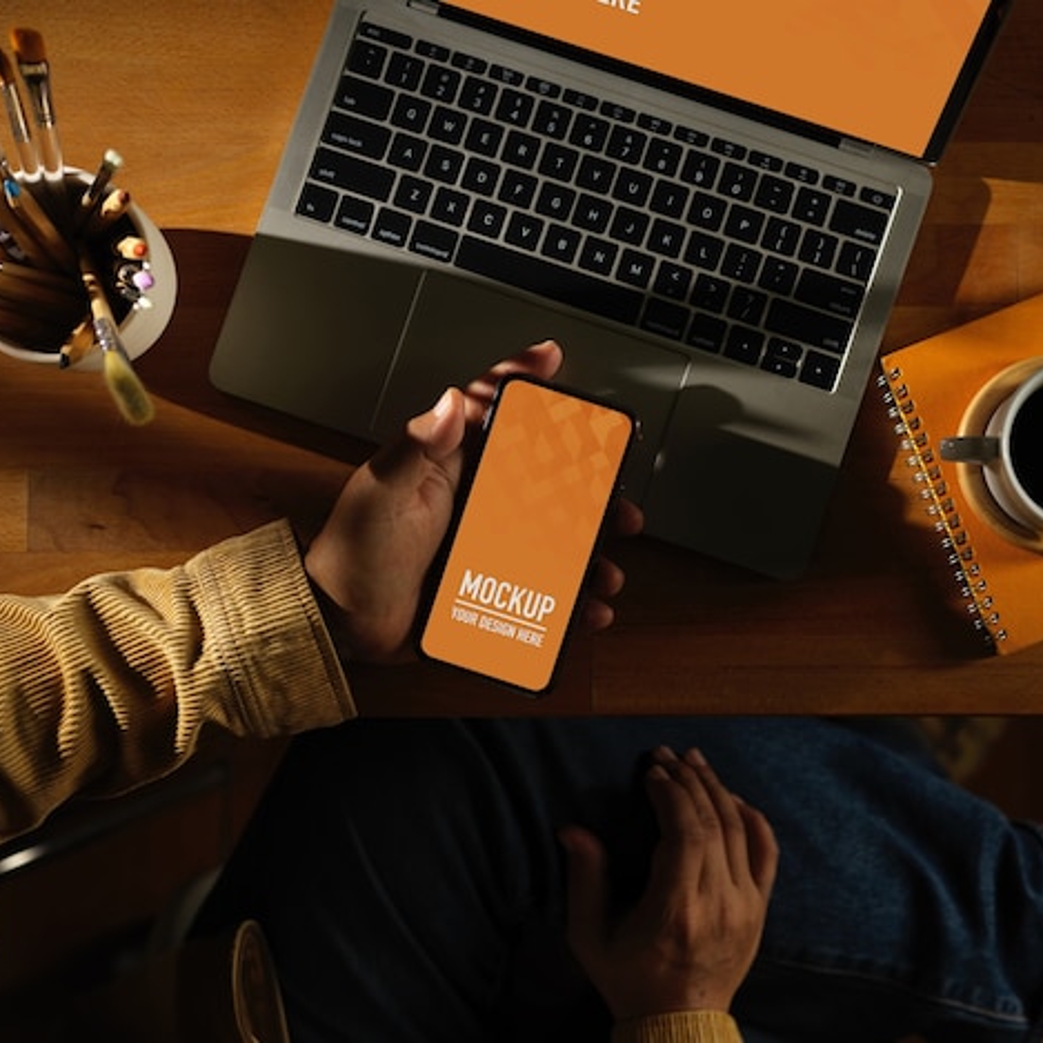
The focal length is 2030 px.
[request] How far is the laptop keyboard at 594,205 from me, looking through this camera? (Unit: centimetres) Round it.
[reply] About 97 centimetres
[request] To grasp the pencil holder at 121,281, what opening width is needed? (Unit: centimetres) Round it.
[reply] About 8 centimetres
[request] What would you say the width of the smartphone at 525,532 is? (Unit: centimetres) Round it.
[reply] About 7 centimetres
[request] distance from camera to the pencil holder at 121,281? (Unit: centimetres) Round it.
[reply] About 90 centimetres
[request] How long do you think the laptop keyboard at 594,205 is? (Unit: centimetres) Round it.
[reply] About 27 centimetres
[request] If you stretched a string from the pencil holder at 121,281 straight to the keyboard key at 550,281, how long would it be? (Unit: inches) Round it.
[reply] About 8 inches
